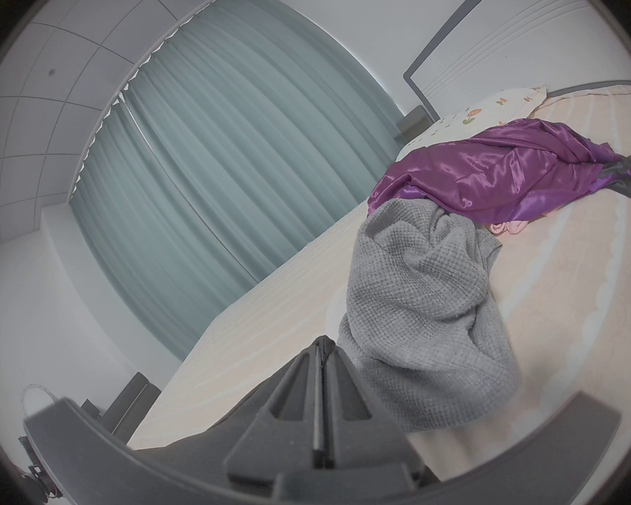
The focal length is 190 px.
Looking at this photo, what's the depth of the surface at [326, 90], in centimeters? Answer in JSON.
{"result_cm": 110.7}
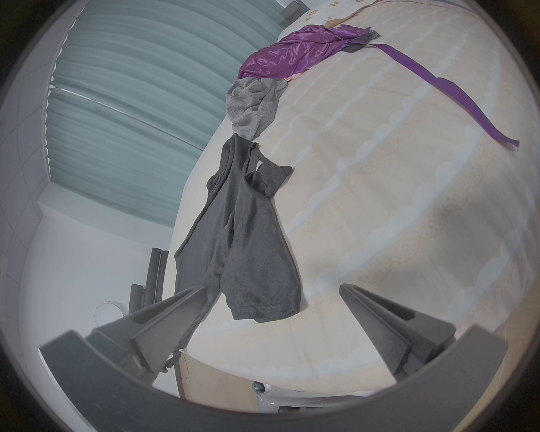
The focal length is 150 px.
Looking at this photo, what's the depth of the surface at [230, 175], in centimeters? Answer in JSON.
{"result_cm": 36.2}
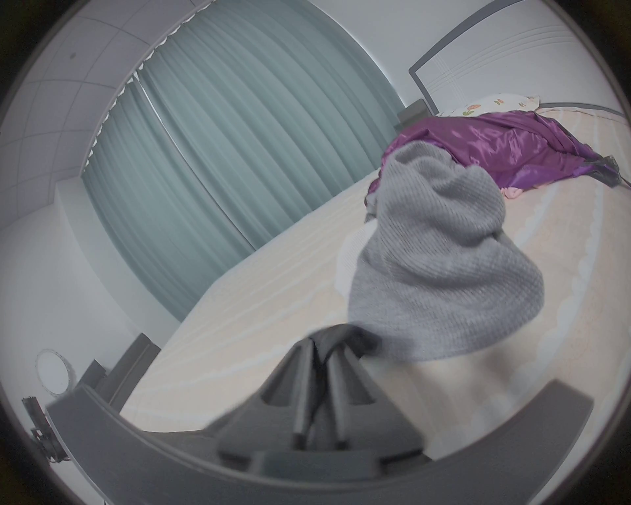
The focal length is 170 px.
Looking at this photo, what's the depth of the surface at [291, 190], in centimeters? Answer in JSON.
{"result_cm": 126.7}
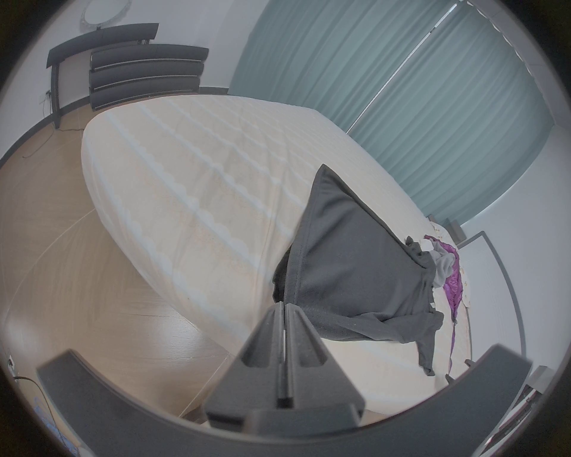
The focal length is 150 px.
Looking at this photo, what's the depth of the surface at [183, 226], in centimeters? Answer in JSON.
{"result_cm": 16.2}
